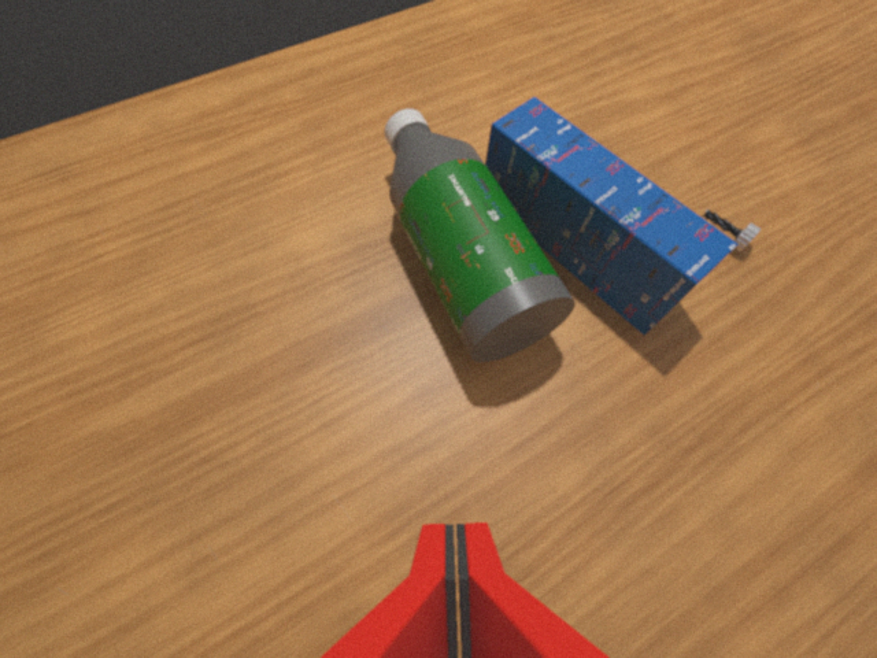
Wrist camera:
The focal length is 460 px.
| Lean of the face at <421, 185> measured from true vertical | 53 deg |
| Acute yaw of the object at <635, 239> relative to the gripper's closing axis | 50 deg |
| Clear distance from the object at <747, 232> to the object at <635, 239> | 5.9 cm |
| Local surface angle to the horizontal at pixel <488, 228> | 0 deg |
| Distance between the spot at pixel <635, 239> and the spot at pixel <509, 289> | 7.9 cm |
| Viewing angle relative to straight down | 26 deg |
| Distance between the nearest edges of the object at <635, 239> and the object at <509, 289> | 0.6 cm |
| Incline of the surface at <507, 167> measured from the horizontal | 90 deg |
